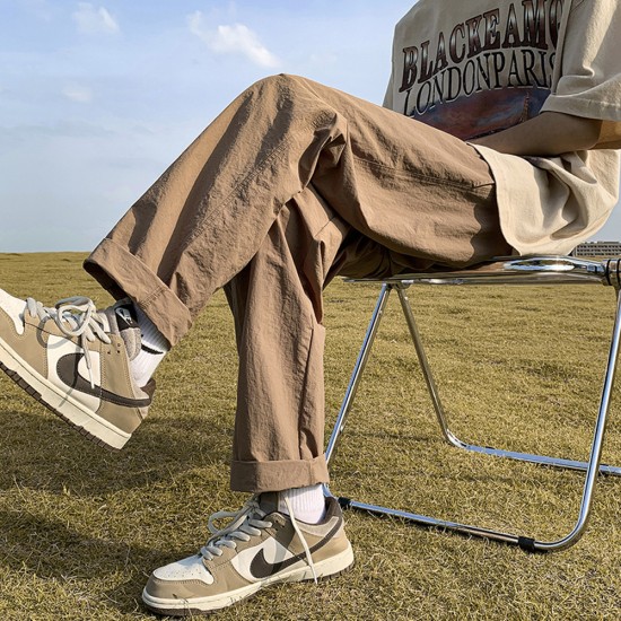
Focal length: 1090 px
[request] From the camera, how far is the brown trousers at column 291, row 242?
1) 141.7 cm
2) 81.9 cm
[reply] 1
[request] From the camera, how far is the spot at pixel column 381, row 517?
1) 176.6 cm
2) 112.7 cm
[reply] 1
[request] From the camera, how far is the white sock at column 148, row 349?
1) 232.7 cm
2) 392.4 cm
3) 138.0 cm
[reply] 3
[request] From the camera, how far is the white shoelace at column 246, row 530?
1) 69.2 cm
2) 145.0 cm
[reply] 2
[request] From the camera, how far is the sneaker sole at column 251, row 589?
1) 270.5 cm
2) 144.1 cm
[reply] 2
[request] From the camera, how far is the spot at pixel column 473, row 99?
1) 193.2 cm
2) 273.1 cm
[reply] 1
